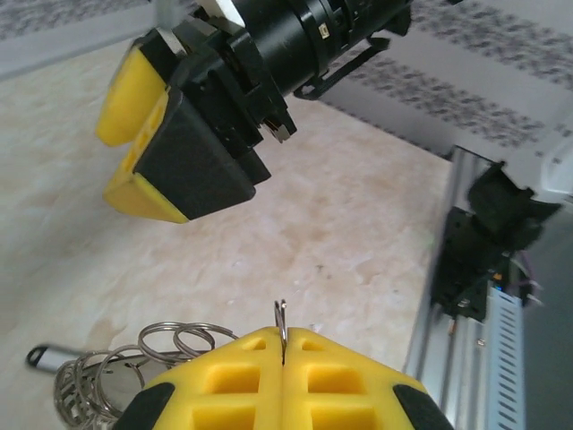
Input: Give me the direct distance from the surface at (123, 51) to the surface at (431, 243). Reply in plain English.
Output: The distance is about 67.5 cm.
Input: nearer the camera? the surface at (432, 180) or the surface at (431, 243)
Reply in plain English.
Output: The surface at (431, 243) sits closer.
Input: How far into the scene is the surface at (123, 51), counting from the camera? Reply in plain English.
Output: It's roughly 69.7 cm from the lens.
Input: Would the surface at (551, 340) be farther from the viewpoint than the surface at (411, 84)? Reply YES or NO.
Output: NO
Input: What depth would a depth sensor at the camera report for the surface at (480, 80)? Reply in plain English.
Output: Roughly 63.2 cm.
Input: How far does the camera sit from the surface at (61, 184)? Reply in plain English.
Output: Looks like 43.9 cm.
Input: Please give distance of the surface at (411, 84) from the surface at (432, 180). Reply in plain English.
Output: Straight line: 20.9 cm.
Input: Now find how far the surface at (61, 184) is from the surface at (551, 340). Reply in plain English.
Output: 64.7 cm or so.
